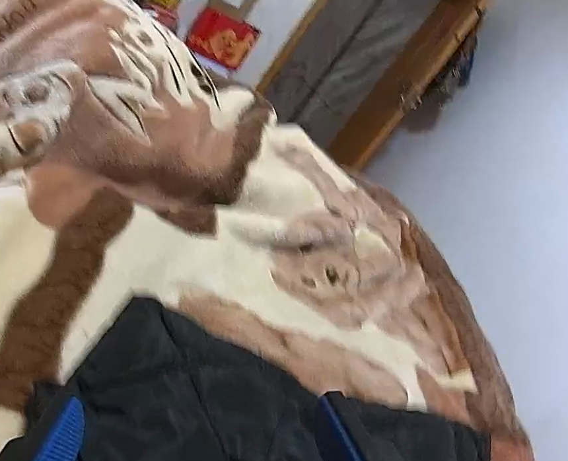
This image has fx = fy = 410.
the spot at (444, 106) camera range = 2.479 meters
farther item, the spot at (67, 146) vs the spot at (196, 179) = The spot at (196, 179)
estimated depth of the spot at (318, 125) = 3.238 meters
camera depth of the spot at (288, 337) = 0.522 meters
camera range to the spot at (84, 24) = 0.510 meters
est. distance the spot at (318, 125) to the spot at (288, 337) = 2.906 meters
